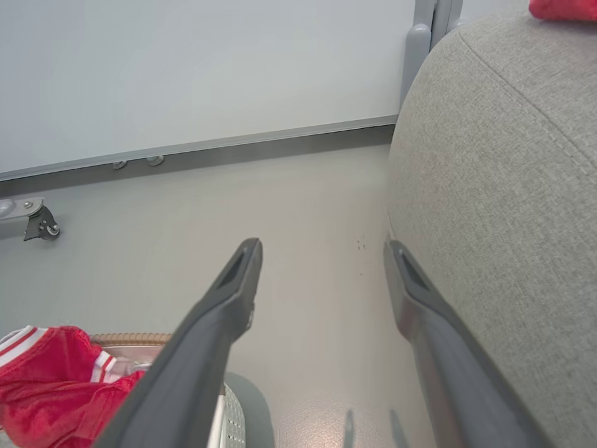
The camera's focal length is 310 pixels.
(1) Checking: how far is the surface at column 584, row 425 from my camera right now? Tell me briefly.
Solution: 12 centimeters, roughly.
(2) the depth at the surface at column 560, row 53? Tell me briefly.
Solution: Roughly 17 centimeters from the viewpoint.
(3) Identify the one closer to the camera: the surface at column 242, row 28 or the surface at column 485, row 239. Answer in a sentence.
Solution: The closer one is the surface at column 485, row 239.
